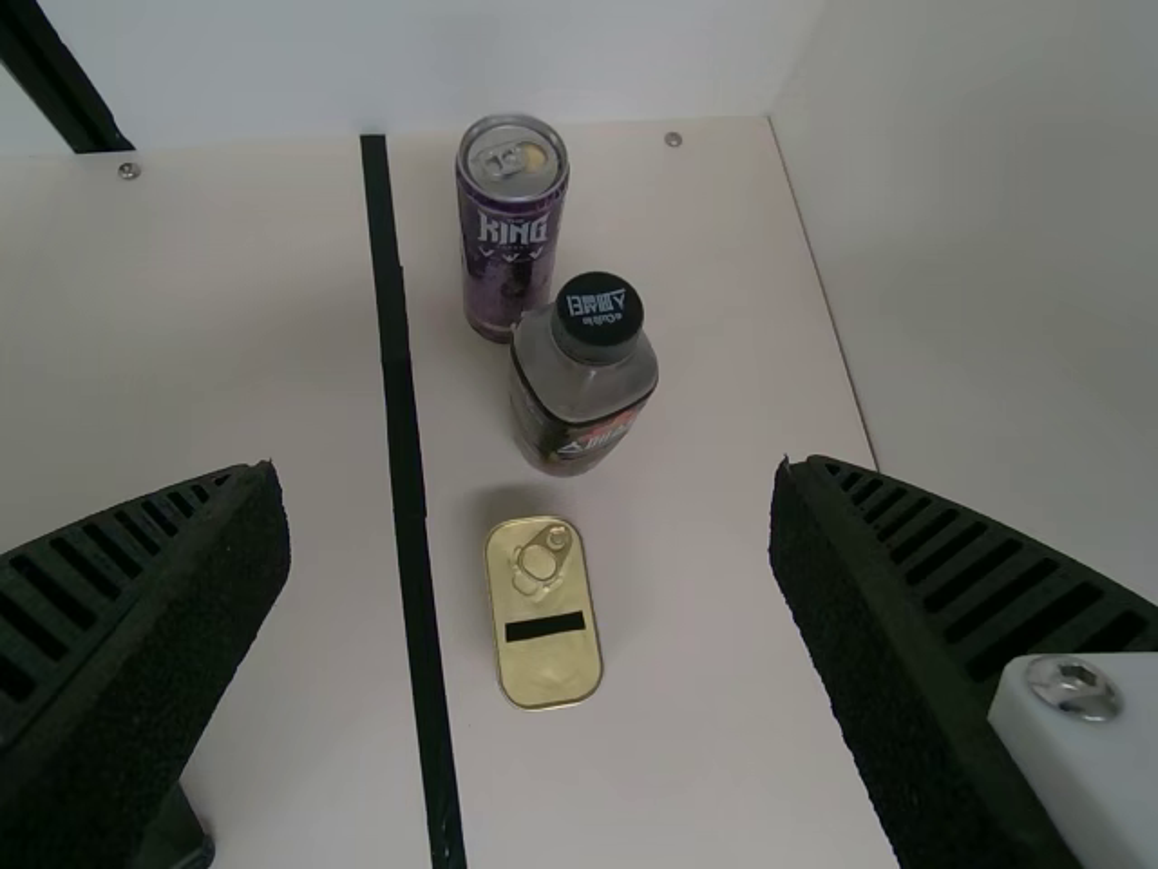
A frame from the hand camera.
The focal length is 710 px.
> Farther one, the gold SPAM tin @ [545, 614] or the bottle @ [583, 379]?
the gold SPAM tin
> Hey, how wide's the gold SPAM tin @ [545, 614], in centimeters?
5.3 centimeters
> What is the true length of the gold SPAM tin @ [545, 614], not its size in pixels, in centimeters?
10.0 centimeters
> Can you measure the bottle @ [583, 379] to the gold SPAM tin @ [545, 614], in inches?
5.3 inches
